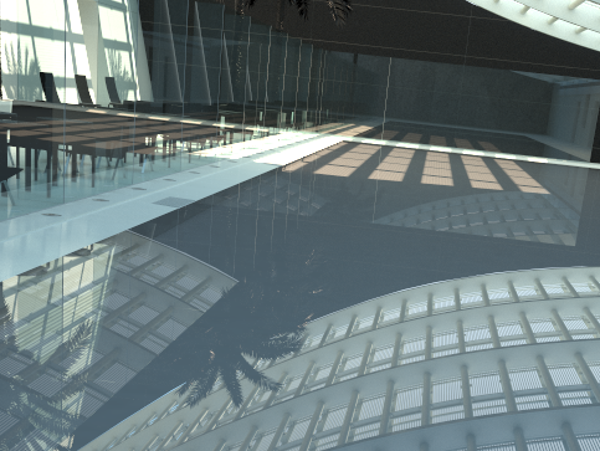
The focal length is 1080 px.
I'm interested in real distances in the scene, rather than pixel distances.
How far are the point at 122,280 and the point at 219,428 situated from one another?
3.64 m

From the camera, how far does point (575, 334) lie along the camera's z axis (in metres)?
7.99

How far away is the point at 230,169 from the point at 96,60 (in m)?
6.67

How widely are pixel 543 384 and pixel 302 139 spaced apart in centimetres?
2719

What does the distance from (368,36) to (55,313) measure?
3343 cm

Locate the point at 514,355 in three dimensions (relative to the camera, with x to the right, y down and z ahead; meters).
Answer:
(1.41, 0.83, 7.08)

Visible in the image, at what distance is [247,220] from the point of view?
12.9 metres

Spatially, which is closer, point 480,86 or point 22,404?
point 22,404

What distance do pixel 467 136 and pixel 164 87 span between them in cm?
2293

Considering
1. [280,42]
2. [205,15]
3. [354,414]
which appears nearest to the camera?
[354,414]

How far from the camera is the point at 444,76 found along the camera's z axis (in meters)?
38.1

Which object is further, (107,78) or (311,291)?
(107,78)

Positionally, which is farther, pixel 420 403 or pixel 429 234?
pixel 429 234

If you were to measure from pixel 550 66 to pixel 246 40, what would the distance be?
18.6 metres

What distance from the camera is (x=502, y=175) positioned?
2674 centimetres

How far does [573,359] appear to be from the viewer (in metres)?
7.13

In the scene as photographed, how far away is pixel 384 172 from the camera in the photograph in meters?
23.7

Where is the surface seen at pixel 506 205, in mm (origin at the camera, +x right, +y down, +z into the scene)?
(3436, -320, 18541)

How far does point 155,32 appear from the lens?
15.9 m

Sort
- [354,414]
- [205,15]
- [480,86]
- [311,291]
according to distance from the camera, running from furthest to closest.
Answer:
1. [480,86]
2. [205,15]
3. [311,291]
4. [354,414]

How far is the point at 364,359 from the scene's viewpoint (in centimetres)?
657

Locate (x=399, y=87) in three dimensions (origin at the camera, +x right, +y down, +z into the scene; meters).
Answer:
(3.35, -4.45, 38.29)

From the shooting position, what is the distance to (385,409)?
552cm
